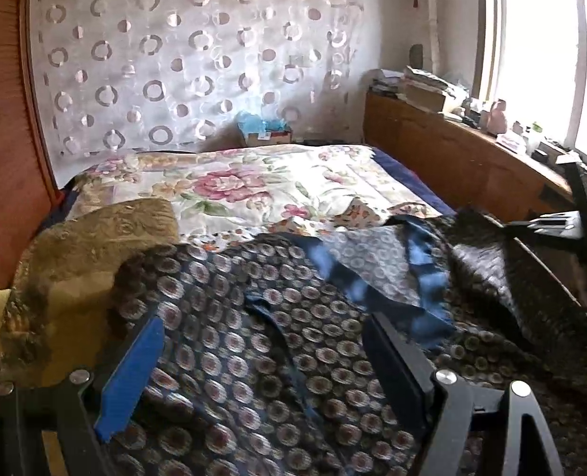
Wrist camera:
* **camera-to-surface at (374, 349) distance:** 9.6 cm
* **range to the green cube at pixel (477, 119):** not in this picture
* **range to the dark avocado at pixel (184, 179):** not in frame
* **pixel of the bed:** (249, 189)
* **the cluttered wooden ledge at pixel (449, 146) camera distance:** 150.1 cm
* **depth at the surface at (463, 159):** 143.0 cm
